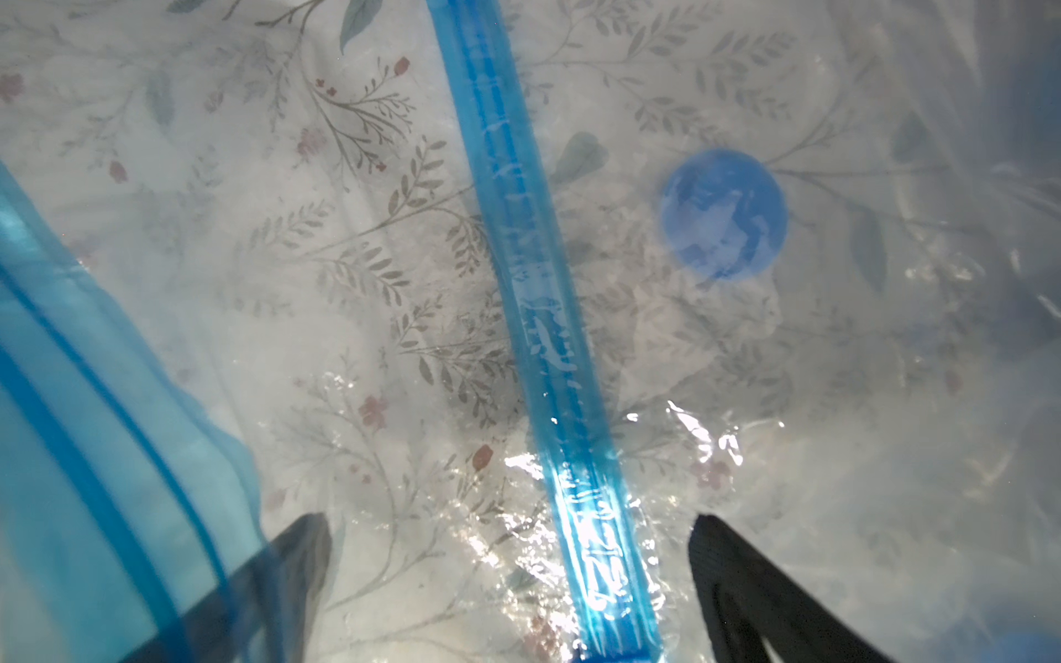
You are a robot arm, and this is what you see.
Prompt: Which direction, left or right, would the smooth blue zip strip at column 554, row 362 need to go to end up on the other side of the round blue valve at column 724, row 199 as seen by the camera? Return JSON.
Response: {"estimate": "right"}

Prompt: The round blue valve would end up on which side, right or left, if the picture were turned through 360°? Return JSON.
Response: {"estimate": "right"}

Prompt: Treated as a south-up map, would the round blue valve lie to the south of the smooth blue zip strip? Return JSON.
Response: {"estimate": "yes"}

